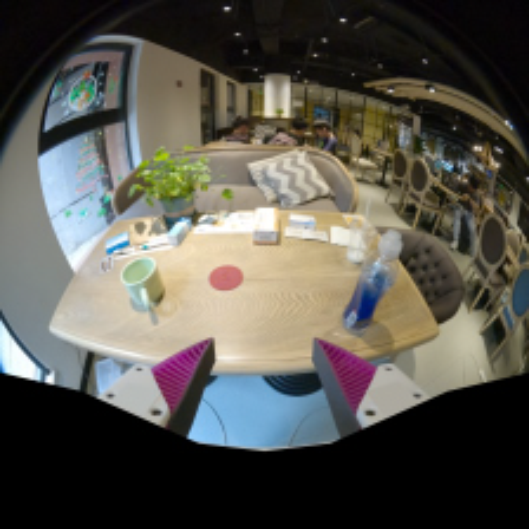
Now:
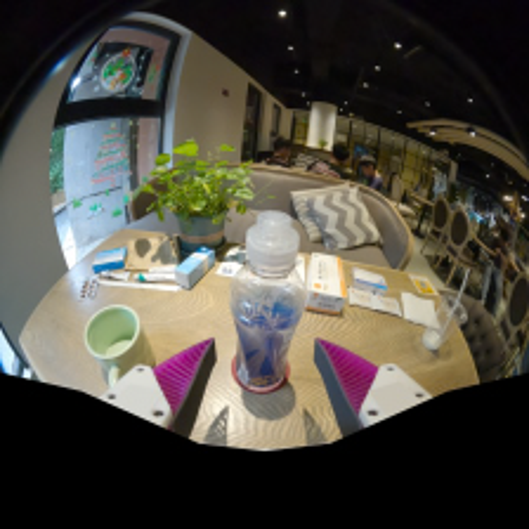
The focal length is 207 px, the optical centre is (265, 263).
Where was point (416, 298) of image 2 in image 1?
[345, 230]
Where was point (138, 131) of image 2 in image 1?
[107, 138]
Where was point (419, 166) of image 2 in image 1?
[380, 122]
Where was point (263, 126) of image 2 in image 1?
[219, 105]
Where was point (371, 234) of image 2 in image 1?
[322, 189]
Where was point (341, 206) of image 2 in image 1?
[291, 169]
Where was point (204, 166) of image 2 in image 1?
[174, 164]
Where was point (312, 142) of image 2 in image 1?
[269, 112]
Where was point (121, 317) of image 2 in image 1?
[141, 265]
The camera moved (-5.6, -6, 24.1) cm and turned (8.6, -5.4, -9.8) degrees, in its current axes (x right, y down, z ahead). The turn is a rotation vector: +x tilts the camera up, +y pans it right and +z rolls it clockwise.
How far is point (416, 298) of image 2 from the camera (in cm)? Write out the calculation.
Match in image 1: (345, 230)
Lens distortion: too large to triangulate
Estimated depth ≈ 46.4 cm
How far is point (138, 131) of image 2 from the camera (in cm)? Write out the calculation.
Match in image 1: (107, 138)
Lens distortion: too large to triangulate
Estimated depth ≈ 111.8 cm
